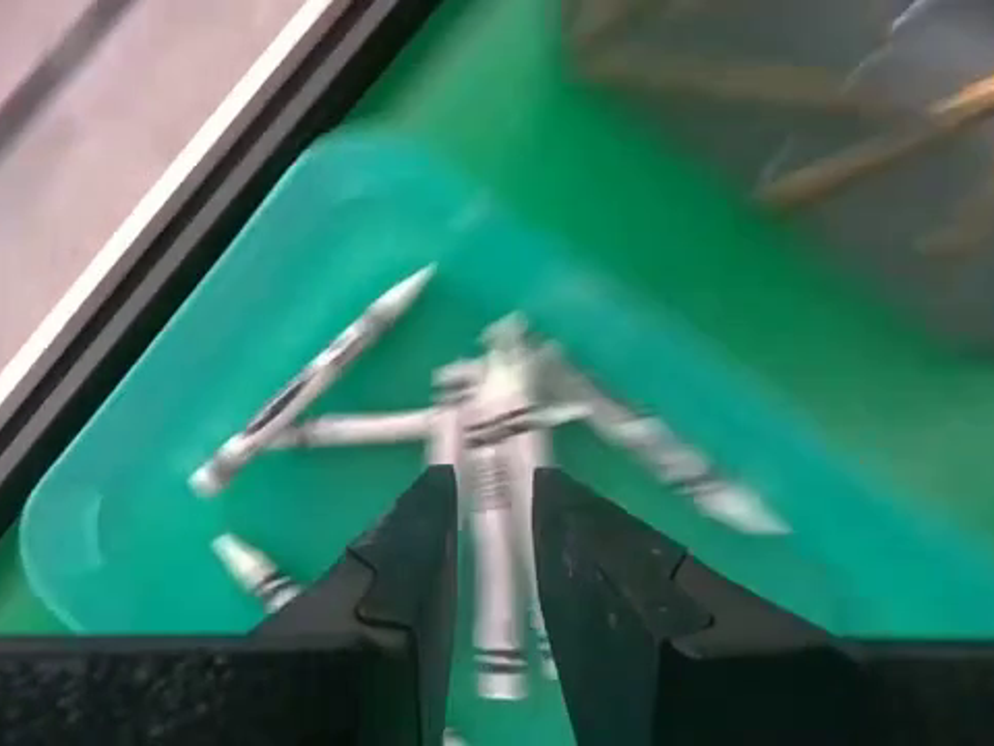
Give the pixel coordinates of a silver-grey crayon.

(491, 519)

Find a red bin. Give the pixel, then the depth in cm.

I'd need a view that shows the red bin, and this one doesn't.

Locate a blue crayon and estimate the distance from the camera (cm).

No blue crayon in view, so I can't say.

